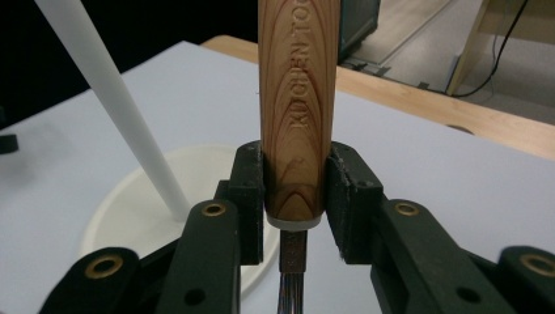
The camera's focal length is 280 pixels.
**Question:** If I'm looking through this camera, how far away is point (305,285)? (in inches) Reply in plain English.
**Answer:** Its depth is about 9.4 inches.

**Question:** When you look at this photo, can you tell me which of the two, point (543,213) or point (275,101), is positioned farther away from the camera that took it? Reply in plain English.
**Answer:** Point (543,213), by depth.

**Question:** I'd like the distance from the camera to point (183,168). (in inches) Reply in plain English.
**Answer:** The camera is 13.3 inches from point (183,168).

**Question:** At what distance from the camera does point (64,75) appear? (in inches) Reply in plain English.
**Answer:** Roughly 37.4 inches from the viewpoint.

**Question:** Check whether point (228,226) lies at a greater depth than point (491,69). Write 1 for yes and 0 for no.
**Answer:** 0

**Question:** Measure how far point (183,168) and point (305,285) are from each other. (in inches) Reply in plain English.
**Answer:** roughly 7.6 inches

